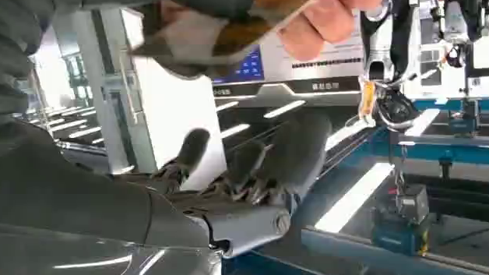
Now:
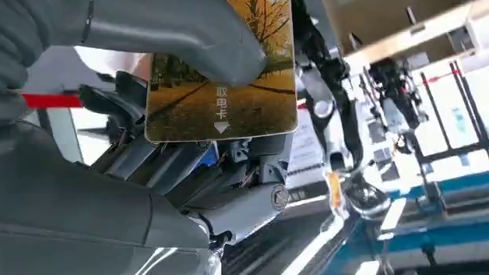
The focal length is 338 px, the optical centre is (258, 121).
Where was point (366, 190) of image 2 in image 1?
[398, 104]
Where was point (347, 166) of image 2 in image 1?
[386, 77]
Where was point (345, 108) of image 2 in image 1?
[401, 14]
